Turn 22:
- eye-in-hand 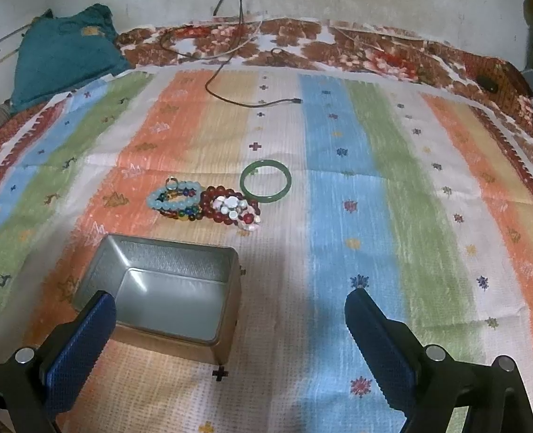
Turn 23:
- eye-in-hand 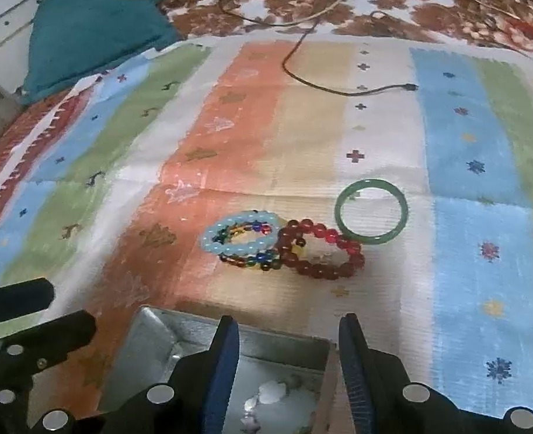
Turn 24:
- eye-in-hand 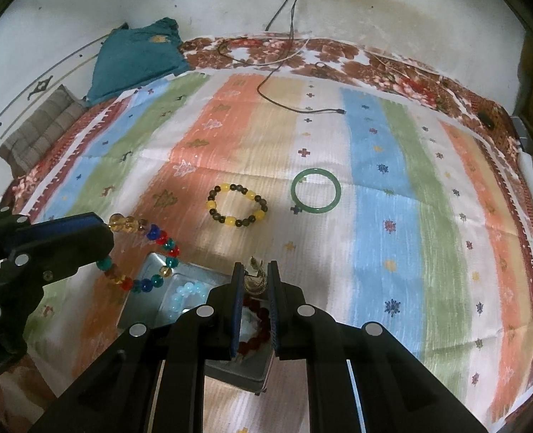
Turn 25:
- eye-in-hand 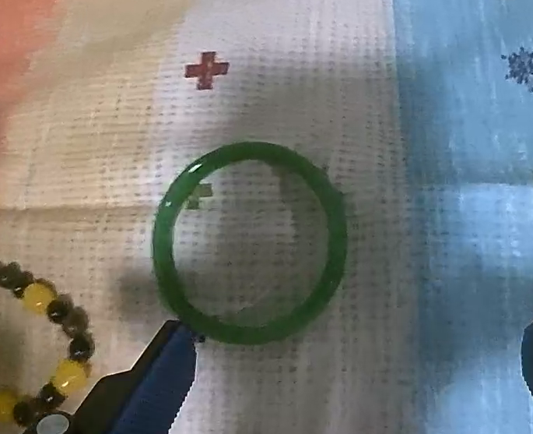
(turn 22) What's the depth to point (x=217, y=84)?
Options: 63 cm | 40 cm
63 cm
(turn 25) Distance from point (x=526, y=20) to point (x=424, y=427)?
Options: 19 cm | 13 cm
19 cm
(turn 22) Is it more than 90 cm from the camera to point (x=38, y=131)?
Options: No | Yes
No
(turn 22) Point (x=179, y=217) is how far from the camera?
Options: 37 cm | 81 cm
37 cm
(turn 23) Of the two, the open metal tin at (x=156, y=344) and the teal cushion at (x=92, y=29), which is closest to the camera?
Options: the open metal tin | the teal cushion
the open metal tin
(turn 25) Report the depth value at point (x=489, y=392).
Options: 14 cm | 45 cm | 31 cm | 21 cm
14 cm
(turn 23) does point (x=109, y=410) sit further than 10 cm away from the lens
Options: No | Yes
Yes
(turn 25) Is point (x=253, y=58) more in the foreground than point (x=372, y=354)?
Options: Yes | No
No
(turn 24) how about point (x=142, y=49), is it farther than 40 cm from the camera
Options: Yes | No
Yes
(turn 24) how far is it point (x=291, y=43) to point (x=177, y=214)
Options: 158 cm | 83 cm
83 cm
